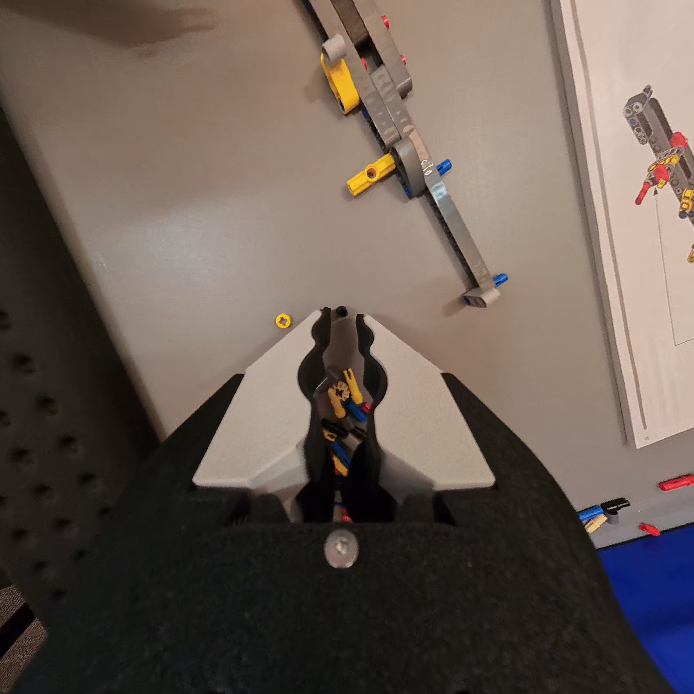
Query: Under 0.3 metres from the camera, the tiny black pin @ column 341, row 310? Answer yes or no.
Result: Yes
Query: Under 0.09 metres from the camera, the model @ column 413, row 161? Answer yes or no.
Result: No
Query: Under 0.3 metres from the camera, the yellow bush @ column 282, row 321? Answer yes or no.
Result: Yes
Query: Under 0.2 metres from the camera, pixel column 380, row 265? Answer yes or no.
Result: Yes
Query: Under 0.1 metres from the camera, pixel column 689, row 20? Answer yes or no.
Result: No
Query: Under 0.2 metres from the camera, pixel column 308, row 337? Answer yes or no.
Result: Yes
